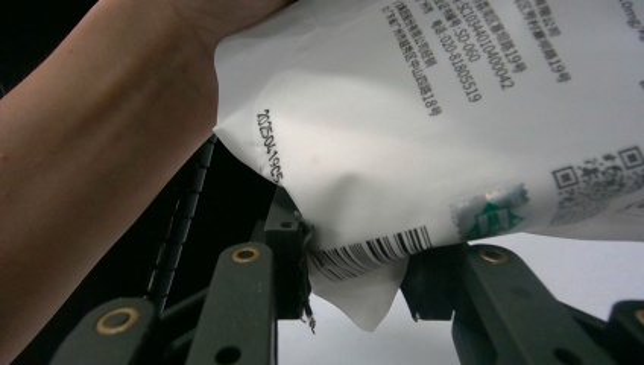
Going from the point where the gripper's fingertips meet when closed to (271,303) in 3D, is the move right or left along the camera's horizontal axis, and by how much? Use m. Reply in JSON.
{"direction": "left", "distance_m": 0.018}

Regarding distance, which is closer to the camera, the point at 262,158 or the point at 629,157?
the point at 629,157

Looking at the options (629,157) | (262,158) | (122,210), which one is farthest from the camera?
(122,210)

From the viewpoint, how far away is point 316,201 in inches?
3.14

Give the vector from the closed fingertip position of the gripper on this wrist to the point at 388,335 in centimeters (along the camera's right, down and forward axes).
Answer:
(3.7, 9.9, 11.4)

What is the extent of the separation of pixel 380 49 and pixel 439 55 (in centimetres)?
1.4

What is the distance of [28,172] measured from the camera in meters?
0.13

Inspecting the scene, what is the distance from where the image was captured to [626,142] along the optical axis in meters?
0.06

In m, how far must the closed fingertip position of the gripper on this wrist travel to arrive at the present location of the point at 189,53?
0.09

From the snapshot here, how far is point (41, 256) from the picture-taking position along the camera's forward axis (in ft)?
0.46

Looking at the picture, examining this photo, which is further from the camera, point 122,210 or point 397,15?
point 122,210

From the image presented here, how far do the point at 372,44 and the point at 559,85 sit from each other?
0.04m

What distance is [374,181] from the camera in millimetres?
75

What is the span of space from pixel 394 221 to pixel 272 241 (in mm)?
28

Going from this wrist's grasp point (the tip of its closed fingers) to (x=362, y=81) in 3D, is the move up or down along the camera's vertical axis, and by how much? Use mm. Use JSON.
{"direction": "up", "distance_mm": 31}

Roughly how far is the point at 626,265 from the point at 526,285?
17.4cm

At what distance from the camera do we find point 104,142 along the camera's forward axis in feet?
0.45

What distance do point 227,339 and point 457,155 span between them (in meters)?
0.06

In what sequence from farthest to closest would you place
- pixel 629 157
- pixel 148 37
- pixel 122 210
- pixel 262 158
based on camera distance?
pixel 122 210 → pixel 148 37 → pixel 262 158 → pixel 629 157

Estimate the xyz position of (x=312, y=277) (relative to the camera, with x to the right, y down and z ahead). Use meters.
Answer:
(-0.003, 0.026, 0.091)

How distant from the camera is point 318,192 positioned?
7.9 centimetres

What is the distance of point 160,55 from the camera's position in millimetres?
133

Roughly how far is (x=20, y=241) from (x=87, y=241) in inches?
0.90

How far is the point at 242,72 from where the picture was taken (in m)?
0.09

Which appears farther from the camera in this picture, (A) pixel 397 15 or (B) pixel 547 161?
(A) pixel 397 15

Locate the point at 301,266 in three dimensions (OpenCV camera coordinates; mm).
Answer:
(-5, 20, 79)

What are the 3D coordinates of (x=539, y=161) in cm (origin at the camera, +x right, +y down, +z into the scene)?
(4.3, -0.4, 6.5)
